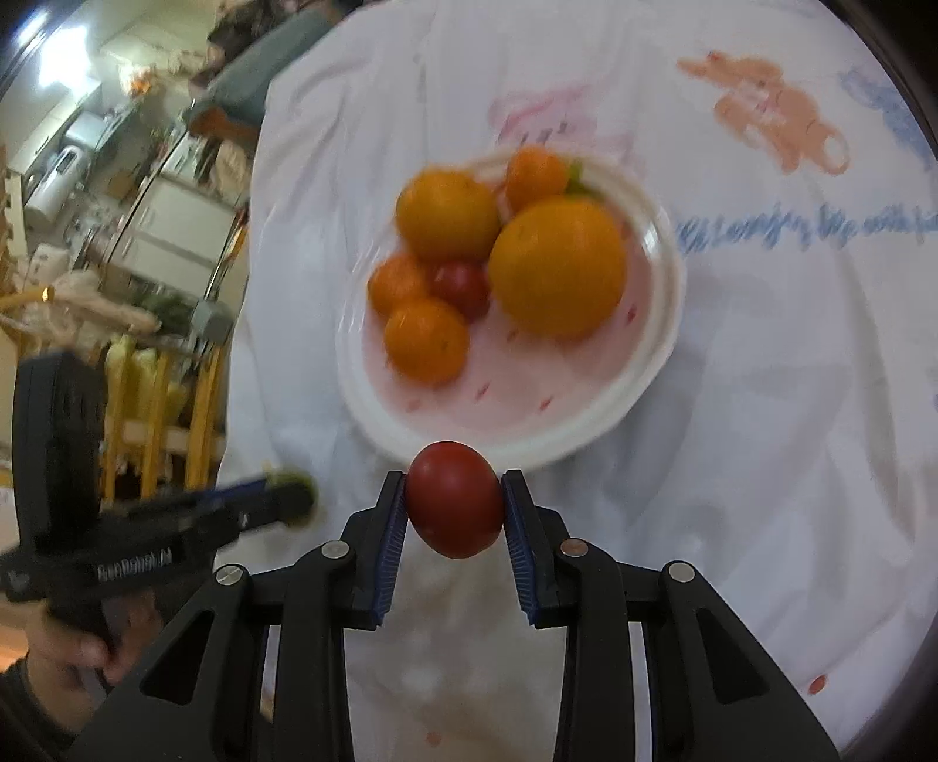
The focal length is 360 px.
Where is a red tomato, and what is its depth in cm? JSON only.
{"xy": [451, 490], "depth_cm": 10.3}
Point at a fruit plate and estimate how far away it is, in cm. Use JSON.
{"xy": [529, 400], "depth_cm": 16.7}
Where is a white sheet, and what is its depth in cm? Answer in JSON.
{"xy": [727, 466], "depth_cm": 10.6}
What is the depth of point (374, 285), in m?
0.198
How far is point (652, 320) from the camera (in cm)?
13.0
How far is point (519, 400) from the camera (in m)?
0.170
